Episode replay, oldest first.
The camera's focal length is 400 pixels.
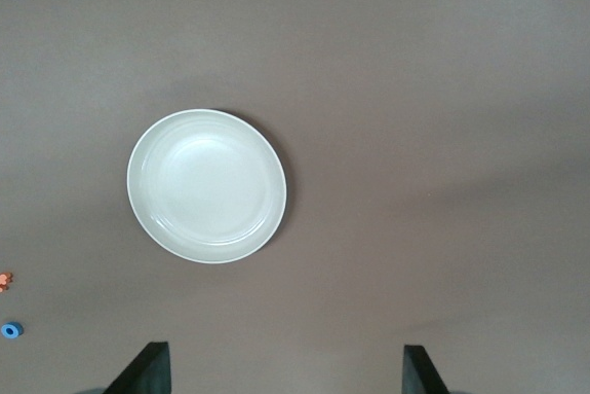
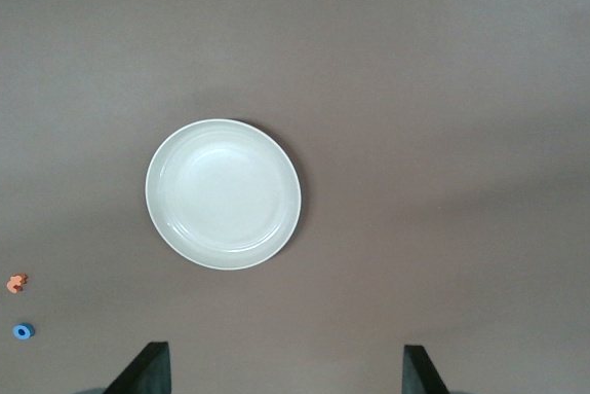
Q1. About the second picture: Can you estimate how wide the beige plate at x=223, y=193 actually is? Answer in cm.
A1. 20.0 cm

